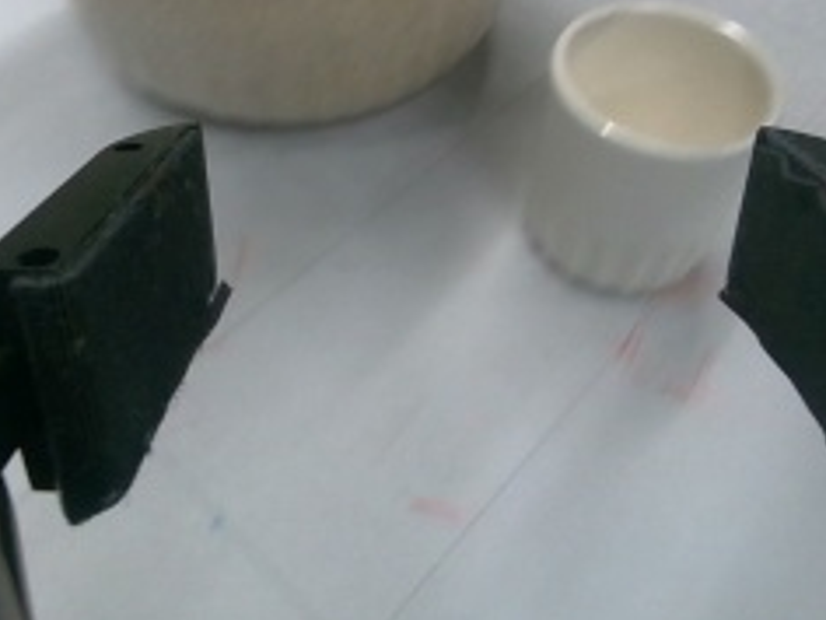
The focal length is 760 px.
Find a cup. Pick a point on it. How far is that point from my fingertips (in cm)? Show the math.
Where the fingertips would meet: at (457, 212), depth ≈ 10.8 cm
Cup: at (663, 75), depth ≈ 23.8 cm
Ahead = object depth - fingertip depth = 23.8 - 10.8 = 13.0 cm
Right of the fingertips ≈ 7.0 cm
Down from the fingertips ≈ -4.9 cm
Total distance = sqrt(ahead^2 + right^2 + down^2) = sqrt(13.0^2 + 7.0^2 + (-4.9)^2) = 15.6 cm
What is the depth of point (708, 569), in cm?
19.6
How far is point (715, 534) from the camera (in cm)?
20.1
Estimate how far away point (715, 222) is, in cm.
22.0
